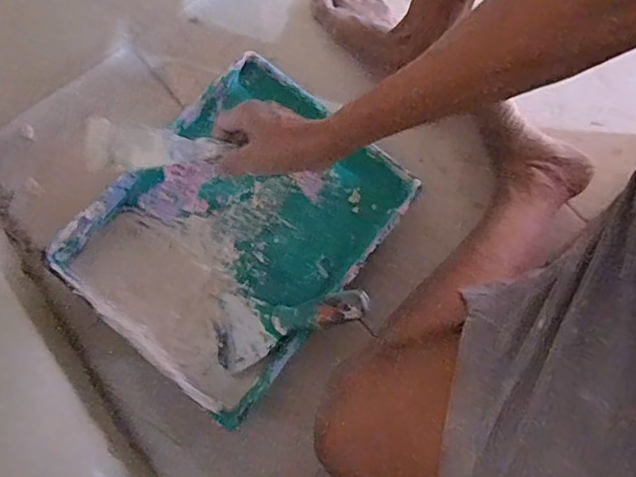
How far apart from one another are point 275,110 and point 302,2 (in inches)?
11.99

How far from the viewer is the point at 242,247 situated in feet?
1.982

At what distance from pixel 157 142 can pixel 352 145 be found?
191mm

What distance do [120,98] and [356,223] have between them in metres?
0.341

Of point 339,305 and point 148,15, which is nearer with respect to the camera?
point 339,305

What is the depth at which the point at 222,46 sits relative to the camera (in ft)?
2.149

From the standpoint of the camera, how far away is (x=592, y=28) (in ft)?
1.069

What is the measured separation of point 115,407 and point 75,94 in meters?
0.388

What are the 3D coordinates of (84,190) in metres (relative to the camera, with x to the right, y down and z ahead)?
(-0.297, -0.061, 0.622)

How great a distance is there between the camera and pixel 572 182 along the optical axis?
61.4 centimetres

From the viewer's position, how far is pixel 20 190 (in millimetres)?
603

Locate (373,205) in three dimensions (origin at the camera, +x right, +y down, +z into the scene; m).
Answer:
(0.066, -0.041, 0.627)

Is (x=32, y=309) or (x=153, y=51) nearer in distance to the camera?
(x=32, y=309)

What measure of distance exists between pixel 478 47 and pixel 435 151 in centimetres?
30.5

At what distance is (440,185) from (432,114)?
0.269 metres

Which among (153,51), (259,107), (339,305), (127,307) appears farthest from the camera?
(153,51)

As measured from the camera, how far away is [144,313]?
0.583 m

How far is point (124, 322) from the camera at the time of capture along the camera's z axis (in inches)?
20.64

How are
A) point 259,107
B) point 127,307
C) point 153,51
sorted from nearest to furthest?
point 259,107, point 127,307, point 153,51

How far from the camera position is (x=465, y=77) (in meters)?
0.375

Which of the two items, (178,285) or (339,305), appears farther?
(178,285)

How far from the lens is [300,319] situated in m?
0.545

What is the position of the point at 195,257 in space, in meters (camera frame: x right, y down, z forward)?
(-0.146, 0.022, 0.596)
